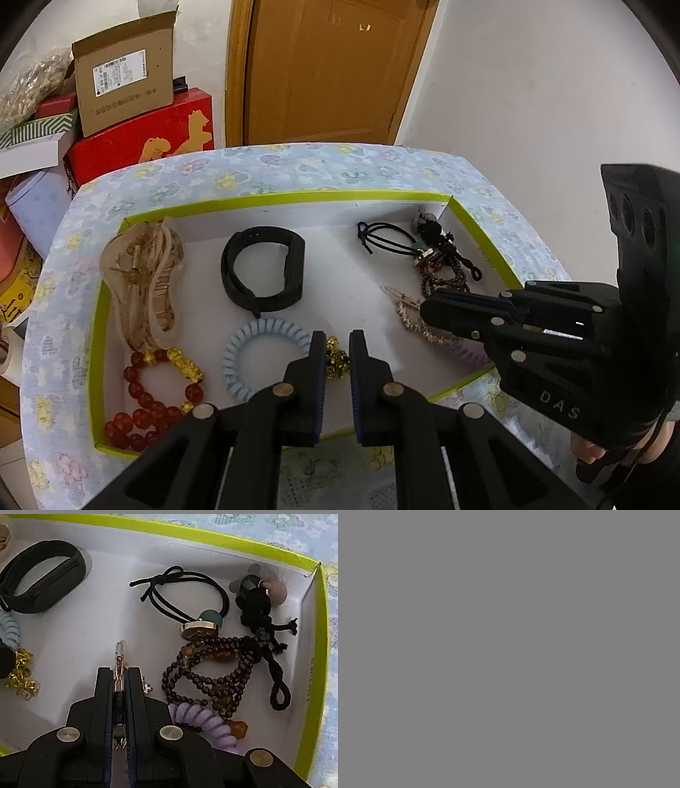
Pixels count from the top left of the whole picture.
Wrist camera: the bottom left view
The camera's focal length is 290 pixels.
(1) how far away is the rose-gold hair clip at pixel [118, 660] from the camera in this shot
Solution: 14.1 centimetres
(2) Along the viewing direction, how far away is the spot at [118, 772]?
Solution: 12.4 centimetres
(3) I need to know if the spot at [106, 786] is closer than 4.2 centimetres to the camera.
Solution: No
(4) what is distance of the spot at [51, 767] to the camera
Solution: 6.4 centimetres
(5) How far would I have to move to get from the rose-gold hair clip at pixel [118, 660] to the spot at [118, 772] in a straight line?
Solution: 5.5 centimetres
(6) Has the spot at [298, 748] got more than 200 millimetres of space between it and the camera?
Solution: No
